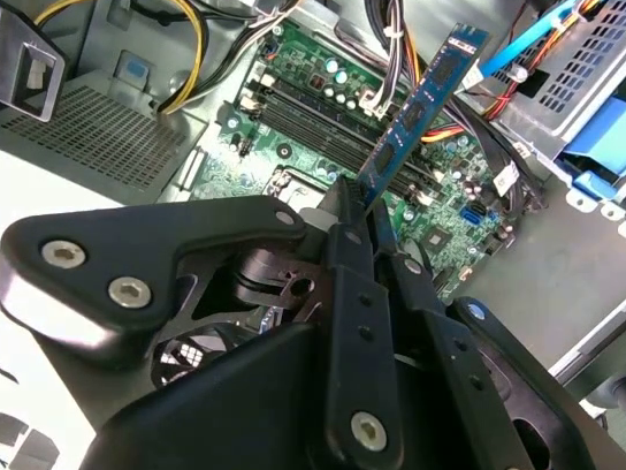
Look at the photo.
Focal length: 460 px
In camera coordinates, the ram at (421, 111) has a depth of 15.0 cm.
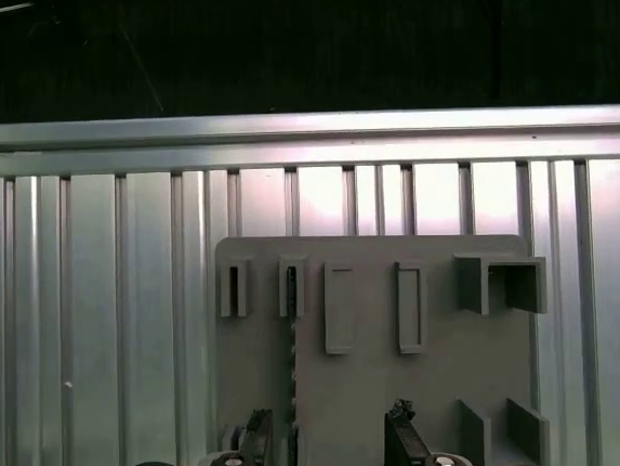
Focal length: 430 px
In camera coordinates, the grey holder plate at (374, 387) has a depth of 28.4 cm.
